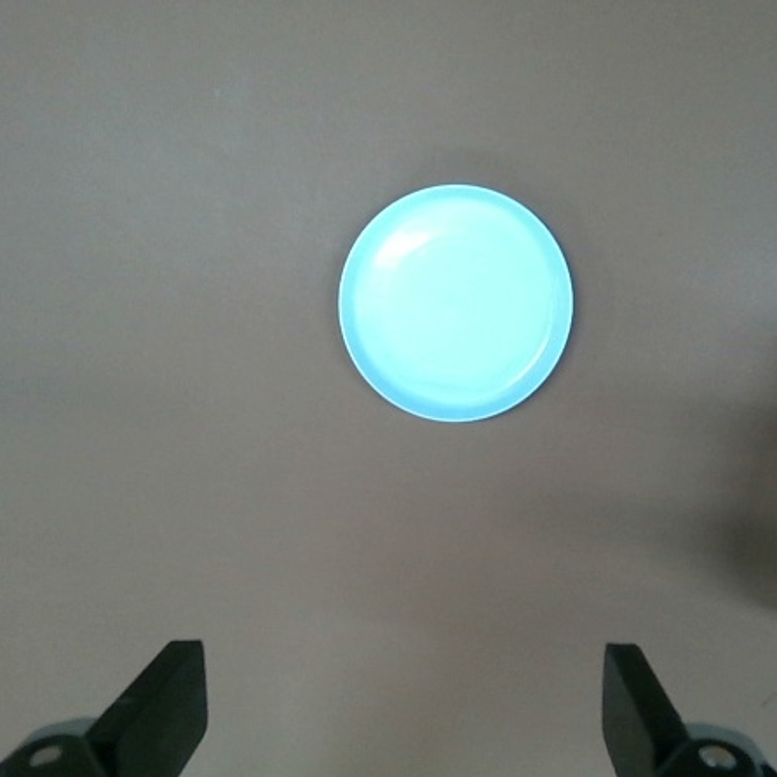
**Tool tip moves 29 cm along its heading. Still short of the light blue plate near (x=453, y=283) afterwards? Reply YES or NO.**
YES.

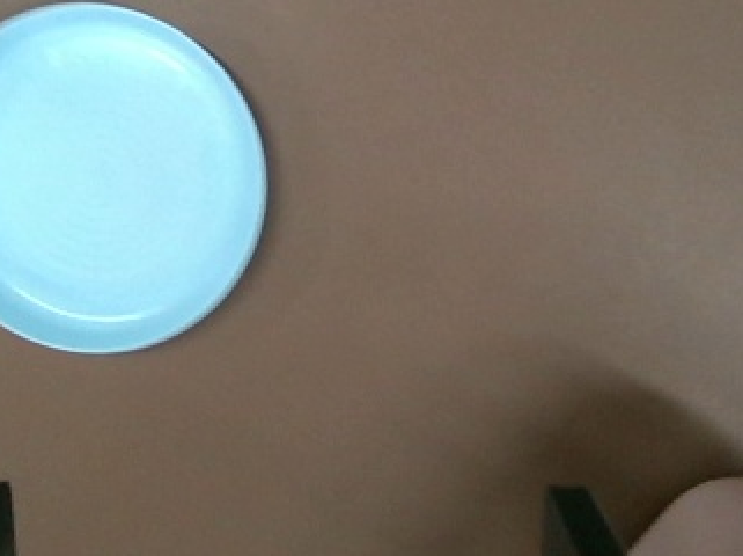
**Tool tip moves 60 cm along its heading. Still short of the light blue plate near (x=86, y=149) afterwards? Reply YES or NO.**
NO.

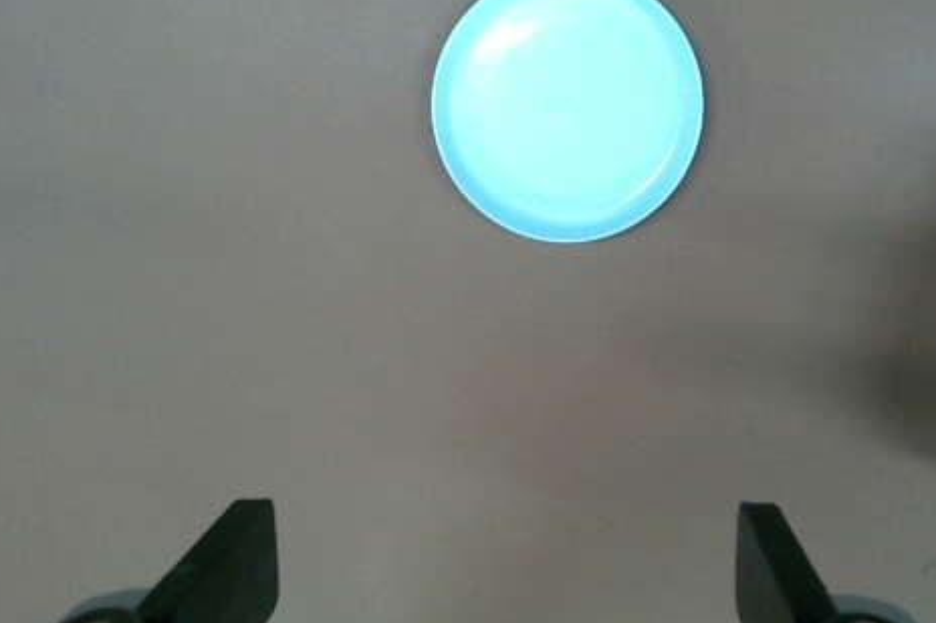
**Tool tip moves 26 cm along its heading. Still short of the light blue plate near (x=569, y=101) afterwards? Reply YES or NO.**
YES.

